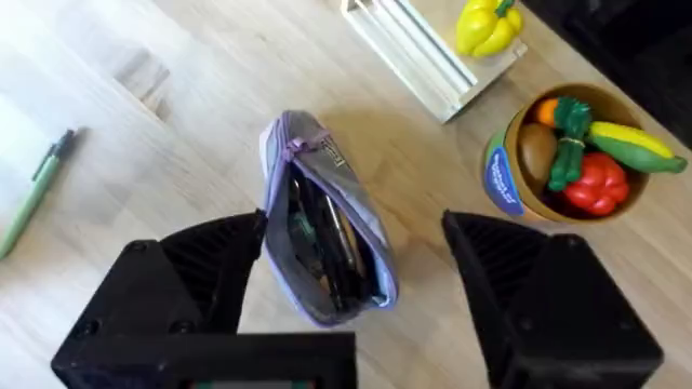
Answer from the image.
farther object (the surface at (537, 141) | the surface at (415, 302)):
surface at (415, 302)
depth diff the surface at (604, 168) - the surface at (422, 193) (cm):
-9
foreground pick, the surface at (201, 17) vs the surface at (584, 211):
surface at (584, 211)
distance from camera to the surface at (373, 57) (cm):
48
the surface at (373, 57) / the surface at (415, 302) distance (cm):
29
